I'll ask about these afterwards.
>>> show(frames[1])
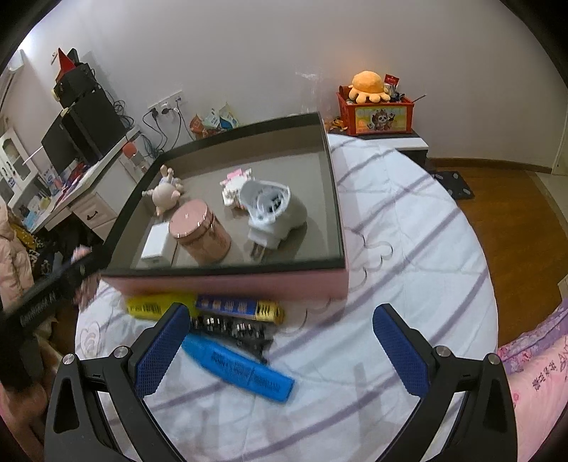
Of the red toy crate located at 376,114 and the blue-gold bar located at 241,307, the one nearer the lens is the blue-gold bar.
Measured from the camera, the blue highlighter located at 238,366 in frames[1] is 14.8cm away.
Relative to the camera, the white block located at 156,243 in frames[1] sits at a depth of 23.3cm.
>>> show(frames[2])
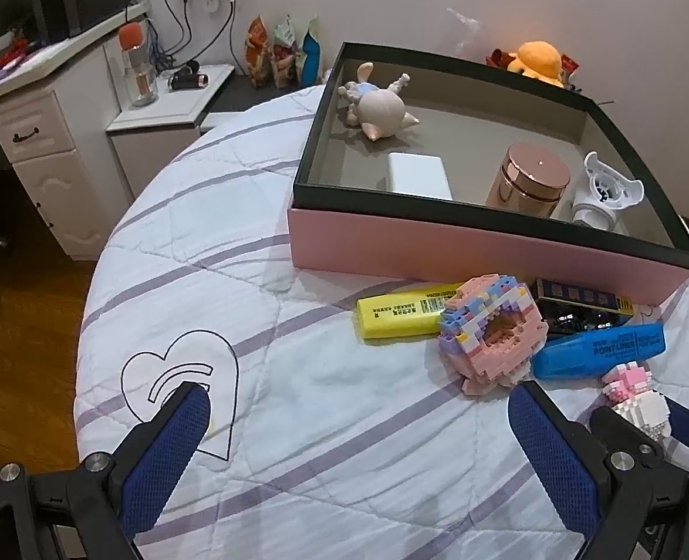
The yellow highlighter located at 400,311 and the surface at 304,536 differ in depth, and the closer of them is the surface at 304,536.
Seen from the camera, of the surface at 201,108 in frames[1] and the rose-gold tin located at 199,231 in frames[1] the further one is the surface at 201,108 in frames[1].
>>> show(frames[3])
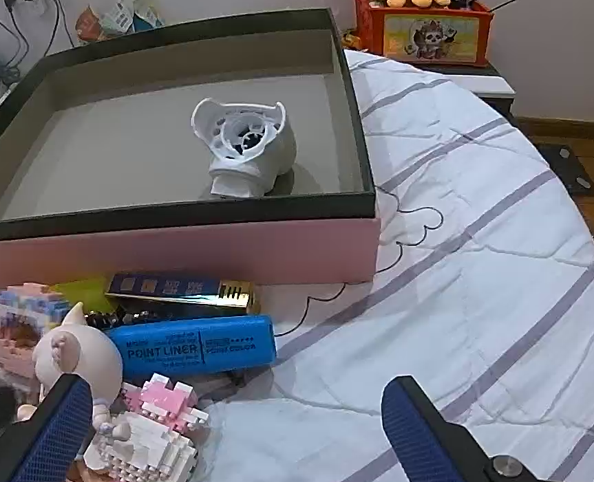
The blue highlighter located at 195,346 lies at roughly 17.7cm from the camera.
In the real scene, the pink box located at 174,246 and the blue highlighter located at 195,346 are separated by 5.1cm, point to point.
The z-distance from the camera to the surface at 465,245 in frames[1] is 16.1cm.
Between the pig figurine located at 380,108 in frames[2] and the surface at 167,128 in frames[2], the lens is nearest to the pig figurine located at 380,108 in frames[2].
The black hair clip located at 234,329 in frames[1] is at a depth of 17.0cm.
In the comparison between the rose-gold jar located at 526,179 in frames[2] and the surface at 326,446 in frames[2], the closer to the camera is the surface at 326,446 in frames[2].
